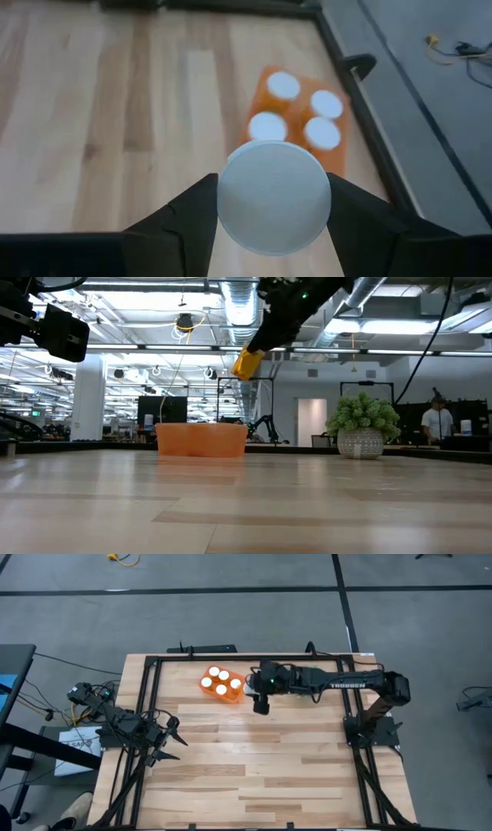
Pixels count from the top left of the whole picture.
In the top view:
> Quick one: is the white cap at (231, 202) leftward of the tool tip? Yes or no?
Yes.
